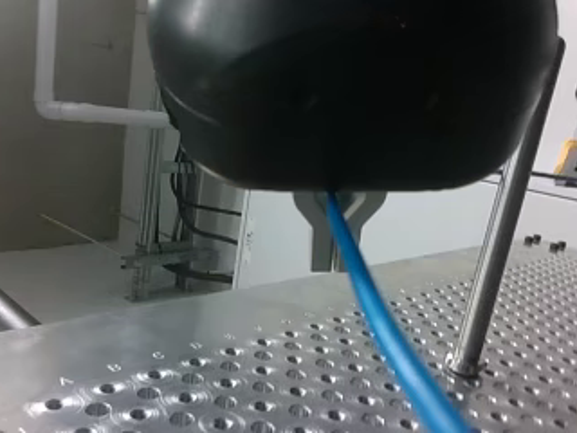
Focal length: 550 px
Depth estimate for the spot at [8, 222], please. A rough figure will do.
Depth: 2.3m.
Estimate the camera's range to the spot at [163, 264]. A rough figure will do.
It's roughly 2.0m from the lens.
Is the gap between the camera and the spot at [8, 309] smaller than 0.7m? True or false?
True.
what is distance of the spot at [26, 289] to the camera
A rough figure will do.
About 2.0m.
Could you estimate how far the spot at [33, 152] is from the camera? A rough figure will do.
Roughly 2.3m.
